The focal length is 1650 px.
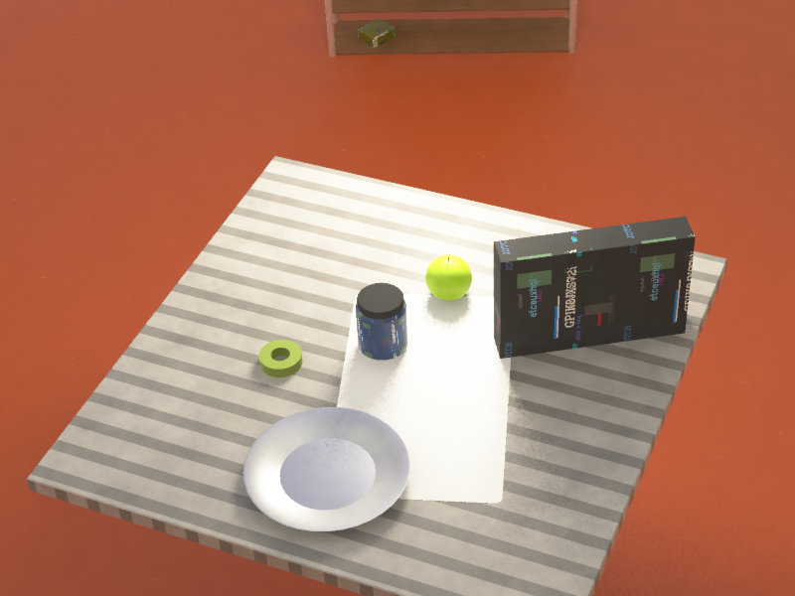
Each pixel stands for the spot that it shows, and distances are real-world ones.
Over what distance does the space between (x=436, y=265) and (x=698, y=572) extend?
3.043 ft

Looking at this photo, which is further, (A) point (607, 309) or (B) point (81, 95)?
(B) point (81, 95)

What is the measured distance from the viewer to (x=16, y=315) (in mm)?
3902

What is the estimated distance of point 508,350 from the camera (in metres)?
2.693

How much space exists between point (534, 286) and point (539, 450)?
10.26 inches

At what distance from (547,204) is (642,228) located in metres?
1.529

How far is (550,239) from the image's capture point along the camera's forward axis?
2.603 m

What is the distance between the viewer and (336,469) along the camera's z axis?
253.1 centimetres

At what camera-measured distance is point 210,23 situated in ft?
15.832

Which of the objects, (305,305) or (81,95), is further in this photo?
(81,95)

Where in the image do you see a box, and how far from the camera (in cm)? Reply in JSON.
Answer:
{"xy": [591, 286], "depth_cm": 263.0}

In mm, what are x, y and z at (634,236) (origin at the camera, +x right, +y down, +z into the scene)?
(373, -96, 2600)

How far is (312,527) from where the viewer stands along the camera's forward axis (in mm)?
2428

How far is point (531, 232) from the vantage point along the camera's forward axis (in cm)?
294.2

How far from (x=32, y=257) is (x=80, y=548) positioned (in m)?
0.959

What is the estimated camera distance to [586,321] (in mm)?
2679

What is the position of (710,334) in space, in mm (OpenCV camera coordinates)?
(712, 83, 3763)

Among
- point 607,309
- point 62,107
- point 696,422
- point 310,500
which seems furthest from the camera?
point 62,107
